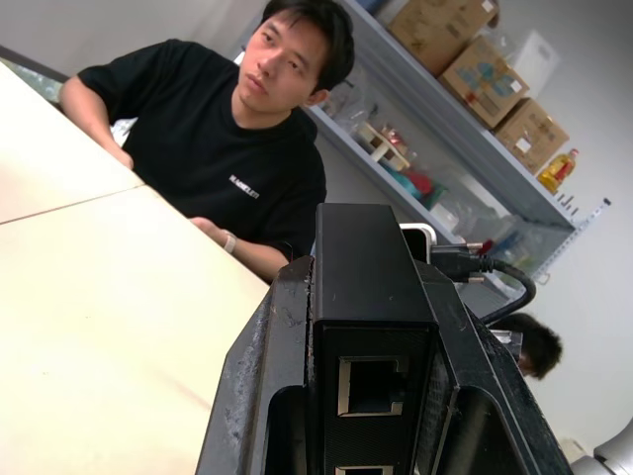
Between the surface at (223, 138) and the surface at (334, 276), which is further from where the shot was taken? surface at (223, 138)
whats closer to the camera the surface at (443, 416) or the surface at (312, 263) surface at (443, 416)
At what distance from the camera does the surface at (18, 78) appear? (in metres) 0.632
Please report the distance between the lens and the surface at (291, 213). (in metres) 0.934
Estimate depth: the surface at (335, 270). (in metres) 0.072
